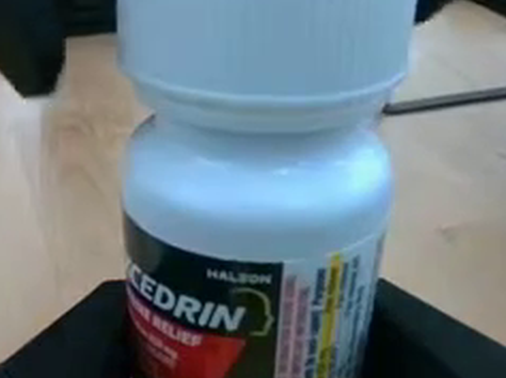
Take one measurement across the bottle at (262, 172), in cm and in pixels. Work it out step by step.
Actual size ≈ 3.2 cm
Edge pixels: (124, 172), (391, 172)
Size in the image = 391 - 124 = 267 px
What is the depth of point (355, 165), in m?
0.08
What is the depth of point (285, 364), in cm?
8.2
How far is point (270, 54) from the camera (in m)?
0.07
